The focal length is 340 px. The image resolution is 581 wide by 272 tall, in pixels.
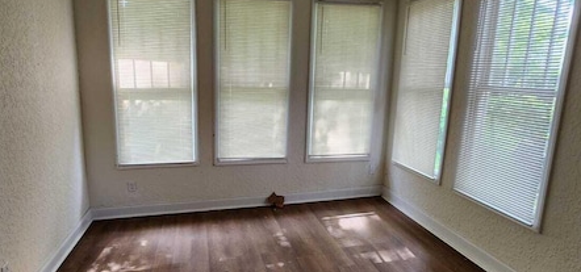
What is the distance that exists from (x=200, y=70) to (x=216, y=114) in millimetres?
441

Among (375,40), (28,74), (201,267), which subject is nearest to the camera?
(28,74)

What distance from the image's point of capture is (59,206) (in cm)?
240

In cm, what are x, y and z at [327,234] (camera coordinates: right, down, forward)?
(32, 87, 306)

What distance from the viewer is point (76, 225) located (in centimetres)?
272

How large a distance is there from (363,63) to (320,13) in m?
0.68

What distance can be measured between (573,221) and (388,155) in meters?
1.90

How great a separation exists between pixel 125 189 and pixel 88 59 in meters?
1.22

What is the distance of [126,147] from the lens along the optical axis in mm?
3075

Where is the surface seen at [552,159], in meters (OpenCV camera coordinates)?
(1.54, 0.14, 2.15)

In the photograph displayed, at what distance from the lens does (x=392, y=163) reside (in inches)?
150

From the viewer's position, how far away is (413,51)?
3369 millimetres

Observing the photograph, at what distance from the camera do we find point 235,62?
3.21m

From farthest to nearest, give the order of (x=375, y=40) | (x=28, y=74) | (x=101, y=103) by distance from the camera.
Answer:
1. (x=375, y=40)
2. (x=101, y=103)
3. (x=28, y=74)

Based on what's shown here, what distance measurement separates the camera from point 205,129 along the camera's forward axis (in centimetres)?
325

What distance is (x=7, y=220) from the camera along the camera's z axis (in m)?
1.73

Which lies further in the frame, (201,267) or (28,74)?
(201,267)

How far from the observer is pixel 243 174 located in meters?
3.48

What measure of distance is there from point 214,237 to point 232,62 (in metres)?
1.60

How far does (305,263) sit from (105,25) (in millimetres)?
2542

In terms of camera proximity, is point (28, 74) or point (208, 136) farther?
point (208, 136)

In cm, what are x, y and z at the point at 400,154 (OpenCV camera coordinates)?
(112, 19, 365)

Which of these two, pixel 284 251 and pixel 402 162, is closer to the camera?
pixel 284 251
